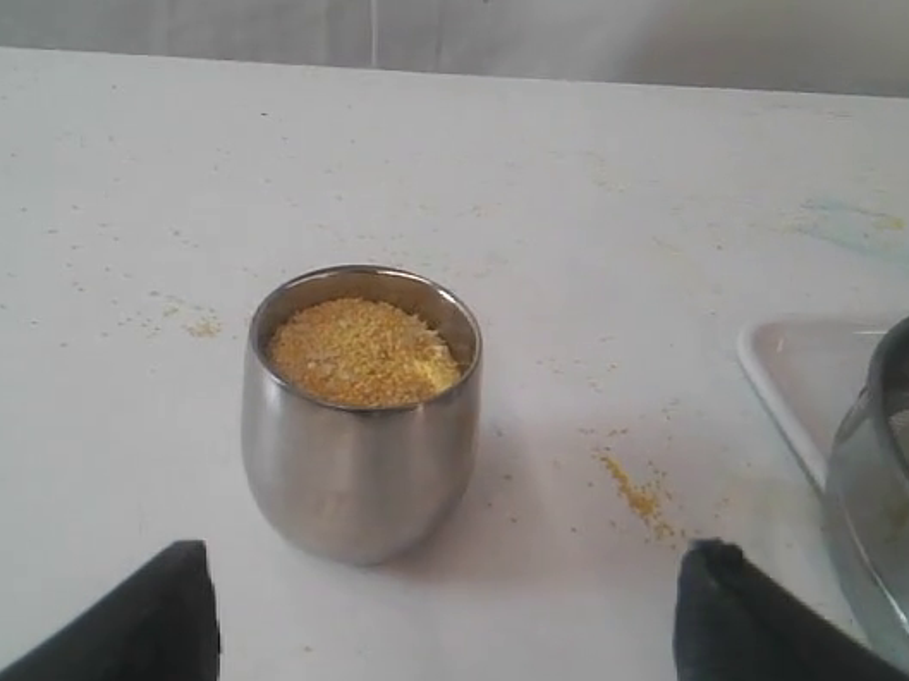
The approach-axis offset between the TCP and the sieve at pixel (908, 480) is 12.3 cm.
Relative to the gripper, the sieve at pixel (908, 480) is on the right.
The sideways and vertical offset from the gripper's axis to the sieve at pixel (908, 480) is 13.6 cm to the right and 4.5 cm down.
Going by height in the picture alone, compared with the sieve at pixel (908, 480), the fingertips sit lower.
